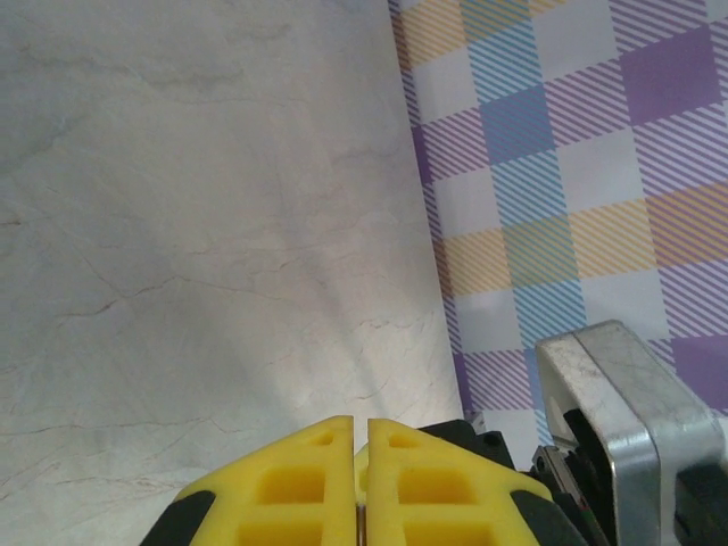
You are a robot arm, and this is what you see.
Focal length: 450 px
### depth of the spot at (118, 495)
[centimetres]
21.5 centimetres.

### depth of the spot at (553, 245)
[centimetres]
59.9 centimetres.

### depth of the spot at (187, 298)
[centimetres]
26.5 centimetres.

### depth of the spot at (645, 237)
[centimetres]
54.5 centimetres.

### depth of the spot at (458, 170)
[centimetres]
65.5 centimetres.

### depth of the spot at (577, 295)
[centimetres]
59.0 centimetres.

